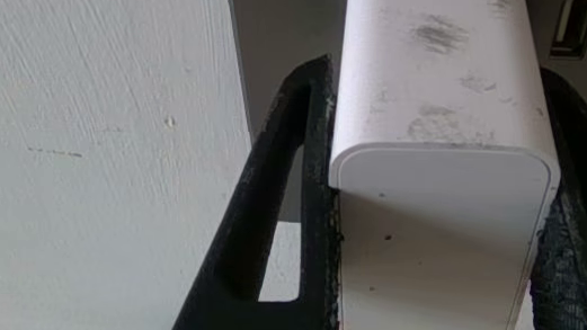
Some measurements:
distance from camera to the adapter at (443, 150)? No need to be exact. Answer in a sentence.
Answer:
Looking through the camera, the adapter at (443, 150) is about 90 millimetres away.
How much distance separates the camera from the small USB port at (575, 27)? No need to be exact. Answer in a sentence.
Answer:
The small USB port at (575, 27) appears at a camera distance of 120 millimetres.
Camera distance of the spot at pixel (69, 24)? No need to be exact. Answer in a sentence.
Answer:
Seen from the camera, the spot at pixel (69, 24) lies at a depth of 146 millimetres.
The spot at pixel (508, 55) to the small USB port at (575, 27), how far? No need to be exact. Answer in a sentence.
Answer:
A straight line from the spot at pixel (508, 55) to the small USB port at (575, 27) would be 29 millimetres long.
